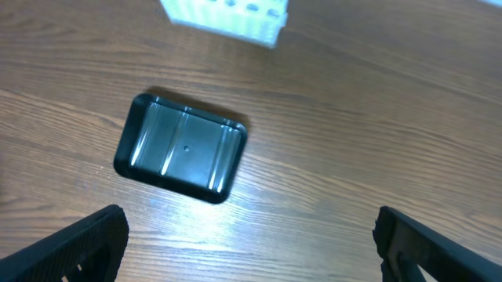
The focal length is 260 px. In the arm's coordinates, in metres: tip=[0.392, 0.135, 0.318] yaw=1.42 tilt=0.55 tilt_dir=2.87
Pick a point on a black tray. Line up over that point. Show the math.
Black tray: pixel (182, 144)
Where the gripper would land: (235, 170)
Error right in the picture ≈ -0.091 m
Error up in the picture ≈ 0.041 m
Picture right, in the arm's axes = (cos(yaw), sin(yaw)) = (cos(1.42), sin(1.42)) = (0.150, 0.989)
Picture up, in the arm's axes = (-sin(yaw), cos(yaw)) = (-0.989, 0.150)
Move = error right · picture right + error up · picture up = -0.091 · (0.150, 0.989) + 0.041 · (-0.989, 0.150) = (-0.054, -0.084) m
Target = tip + move = (0.392, 0.135) + (-0.054, -0.084) = (0.338, 0.051) m
Distance to move = √((-0.054)² + (-0.084)²) = 0.100 m
Lined up already (within 0.02 m)? 0.100 ≥ 0.02, so no
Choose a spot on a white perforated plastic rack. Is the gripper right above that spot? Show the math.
White perforated plastic rack: pixel (246, 19)
Where the gripper would land: (235, 170)
Error right in the picture ≈ 0.007 m
Error up in the picture ≈ 0.228 m
Picture right, in the arm's axes = (cos(yaw), sin(yaw)) = (cos(1.42), sin(1.42)) = (0.150, 0.989)
Picture up, in the arm's axes = (-sin(yaw), cos(yaw)) = (-0.989, 0.150)
Move = error right · picture right + error up · picture up = 0.007 · (0.150, 0.989) + 0.228 · (-0.989, 0.150) = (-0.224, 0.041) m
Target = tip + move = (0.392, 0.135) + (-0.224, 0.041) = (0.168, 0.176) m
Distance to move = √((-0.224)² + 0.041²) = 0.228 m
Lined up (within 0.02 m)? 0.228 ≥ 0.02, so no
